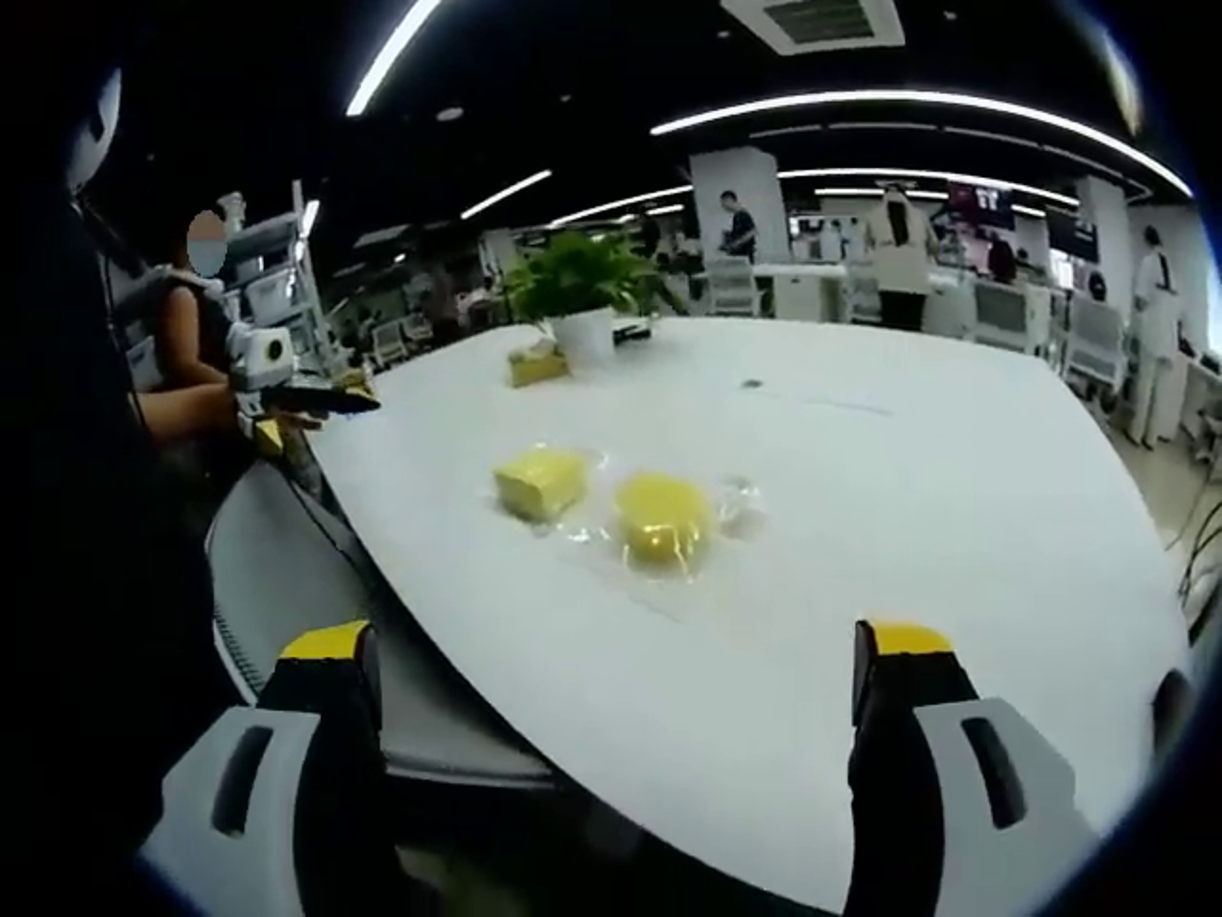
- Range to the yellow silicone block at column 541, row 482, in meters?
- Maybe 0.403 meters.
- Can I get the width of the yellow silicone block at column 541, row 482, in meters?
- About 0.098 meters across.
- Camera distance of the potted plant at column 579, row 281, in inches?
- Roughly 32.8 inches from the viewpoint.
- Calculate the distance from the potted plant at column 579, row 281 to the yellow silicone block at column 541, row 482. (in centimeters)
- Estimated: 59.1 centimeters.
